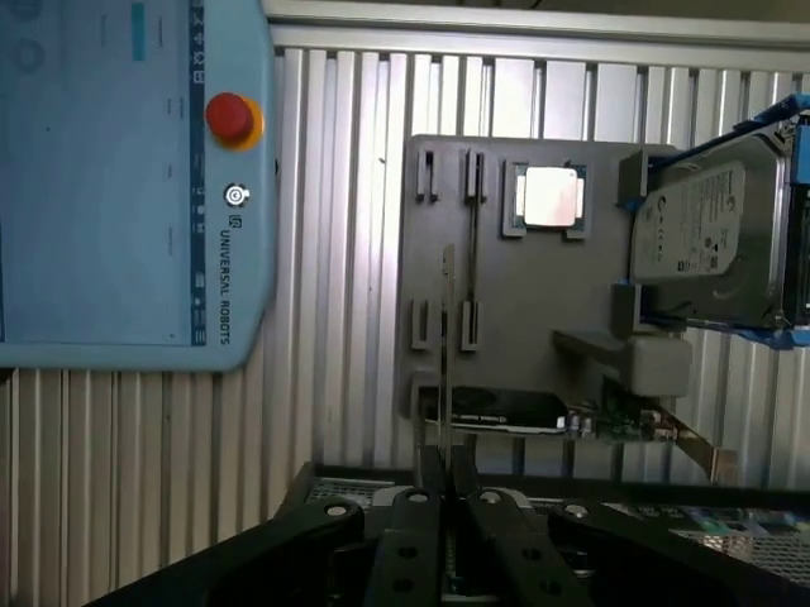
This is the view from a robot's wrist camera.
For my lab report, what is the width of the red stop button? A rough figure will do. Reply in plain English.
1 in or so.
